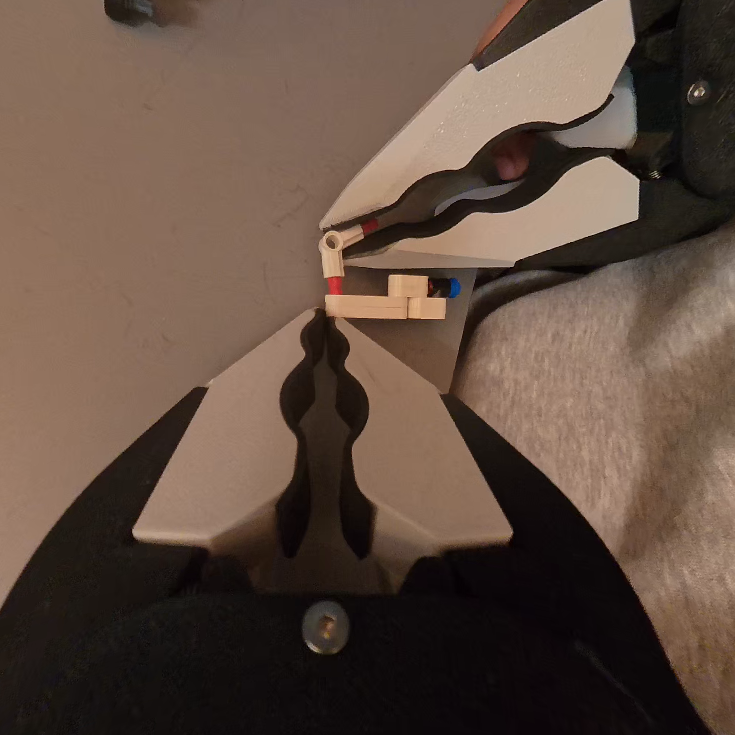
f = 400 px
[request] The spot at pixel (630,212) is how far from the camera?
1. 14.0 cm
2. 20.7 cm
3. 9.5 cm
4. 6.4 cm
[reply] 1. 14.0 cm
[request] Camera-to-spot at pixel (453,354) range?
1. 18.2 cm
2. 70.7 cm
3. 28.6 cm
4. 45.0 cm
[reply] 1. 18.2 cm
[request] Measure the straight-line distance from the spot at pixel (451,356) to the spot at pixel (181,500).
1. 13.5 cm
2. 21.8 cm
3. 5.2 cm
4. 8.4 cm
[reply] 1. 13.5 cm
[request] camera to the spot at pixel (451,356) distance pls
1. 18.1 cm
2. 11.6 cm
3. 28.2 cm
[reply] 1. 18.1 cm
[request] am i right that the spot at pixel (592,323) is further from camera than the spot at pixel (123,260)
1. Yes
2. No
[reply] 1. Yes
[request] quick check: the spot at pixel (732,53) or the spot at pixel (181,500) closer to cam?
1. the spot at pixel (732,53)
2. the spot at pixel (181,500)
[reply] 2. the spot at pixel (181,500)
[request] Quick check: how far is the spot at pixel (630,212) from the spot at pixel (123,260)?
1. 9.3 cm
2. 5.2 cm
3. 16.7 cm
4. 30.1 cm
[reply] 3. 16.7 cm
